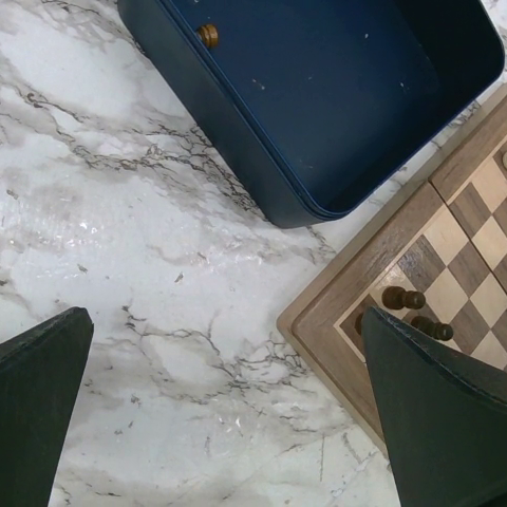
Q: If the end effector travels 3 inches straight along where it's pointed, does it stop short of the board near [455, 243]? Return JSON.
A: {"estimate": true}
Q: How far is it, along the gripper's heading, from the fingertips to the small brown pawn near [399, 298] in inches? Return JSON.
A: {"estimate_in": 3.3}
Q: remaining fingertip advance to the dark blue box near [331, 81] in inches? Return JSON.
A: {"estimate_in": 8.5}
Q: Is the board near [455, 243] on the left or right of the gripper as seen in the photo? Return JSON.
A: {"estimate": "right"}
